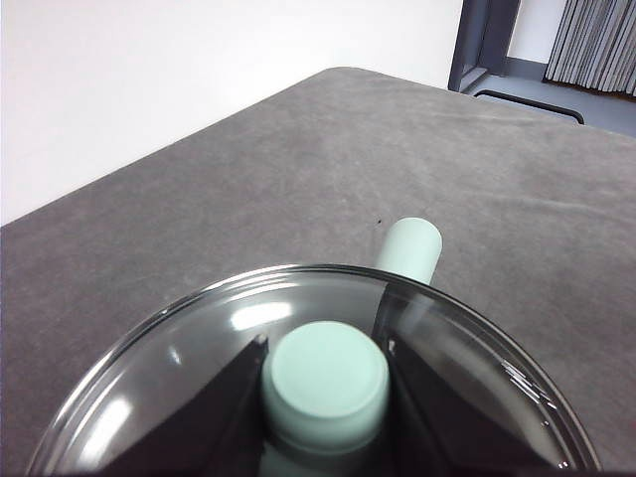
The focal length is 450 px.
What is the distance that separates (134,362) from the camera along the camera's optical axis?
0.14 metres

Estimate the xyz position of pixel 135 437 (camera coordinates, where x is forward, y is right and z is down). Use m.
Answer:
(0.133, -0.056, 0.058)

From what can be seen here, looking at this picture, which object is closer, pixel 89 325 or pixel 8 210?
pixel 89 325

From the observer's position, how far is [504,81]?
2846mm

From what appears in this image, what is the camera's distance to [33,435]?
27.9 cm

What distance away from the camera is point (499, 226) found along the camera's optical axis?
457 millimetres

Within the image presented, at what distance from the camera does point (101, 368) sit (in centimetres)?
13.9

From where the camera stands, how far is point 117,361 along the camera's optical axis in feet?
0.46

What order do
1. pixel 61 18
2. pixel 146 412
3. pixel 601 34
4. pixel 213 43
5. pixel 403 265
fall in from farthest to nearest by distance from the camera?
pixel 601 34 → pixel 213 43 → pixel 61 18 → pixel 403 265 → pixel 146 412

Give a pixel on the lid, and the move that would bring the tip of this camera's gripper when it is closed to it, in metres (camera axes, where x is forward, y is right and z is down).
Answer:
(328, 389), offset (-0.031, 0.000, 0.001)

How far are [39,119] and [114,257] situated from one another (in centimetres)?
15.7

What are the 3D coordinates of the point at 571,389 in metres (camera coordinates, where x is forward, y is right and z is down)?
(0.315, 0.171, 0.104)

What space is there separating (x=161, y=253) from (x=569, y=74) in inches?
119.62

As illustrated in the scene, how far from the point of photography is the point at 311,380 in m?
0.09

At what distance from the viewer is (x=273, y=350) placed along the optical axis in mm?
100

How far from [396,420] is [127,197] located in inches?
17.53

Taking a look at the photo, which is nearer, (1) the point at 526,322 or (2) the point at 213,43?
(1) the point at 526,322

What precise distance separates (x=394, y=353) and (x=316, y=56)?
2.385 ft
